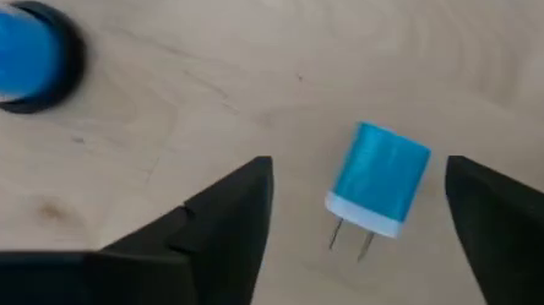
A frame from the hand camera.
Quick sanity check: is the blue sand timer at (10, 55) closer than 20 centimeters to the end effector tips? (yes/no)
yes
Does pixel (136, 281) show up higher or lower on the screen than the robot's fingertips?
lower
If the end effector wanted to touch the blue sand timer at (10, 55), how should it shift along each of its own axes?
left 12.4 centimeters, up 2.1 centimeters and forward 4.5 centimeters
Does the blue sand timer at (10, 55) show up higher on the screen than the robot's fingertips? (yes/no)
yes
